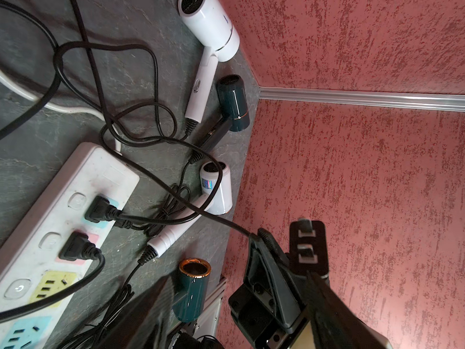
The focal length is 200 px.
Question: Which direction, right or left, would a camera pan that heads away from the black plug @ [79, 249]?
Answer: right

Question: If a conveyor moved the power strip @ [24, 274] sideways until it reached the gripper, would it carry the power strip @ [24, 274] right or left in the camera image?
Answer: right

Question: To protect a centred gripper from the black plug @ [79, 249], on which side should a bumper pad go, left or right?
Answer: left

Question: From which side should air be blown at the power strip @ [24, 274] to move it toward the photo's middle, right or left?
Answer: left

